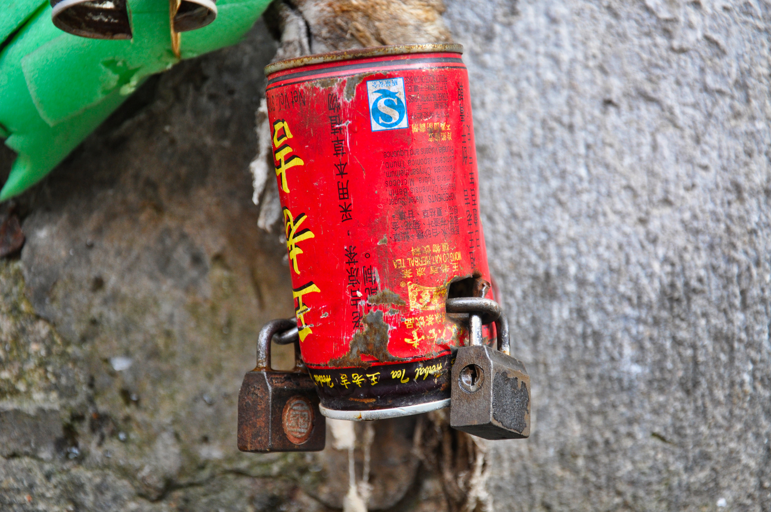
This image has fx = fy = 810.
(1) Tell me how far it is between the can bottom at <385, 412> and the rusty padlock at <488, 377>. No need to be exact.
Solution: 37mm
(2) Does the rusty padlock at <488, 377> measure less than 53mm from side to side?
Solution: yes
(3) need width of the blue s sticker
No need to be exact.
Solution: 12mm
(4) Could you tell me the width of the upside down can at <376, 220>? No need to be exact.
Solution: 65mm
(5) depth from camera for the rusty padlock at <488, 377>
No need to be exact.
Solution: 267mm
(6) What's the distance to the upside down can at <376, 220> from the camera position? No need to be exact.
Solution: 270mm
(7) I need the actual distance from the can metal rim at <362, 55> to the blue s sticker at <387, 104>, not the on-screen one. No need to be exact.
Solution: 18mm
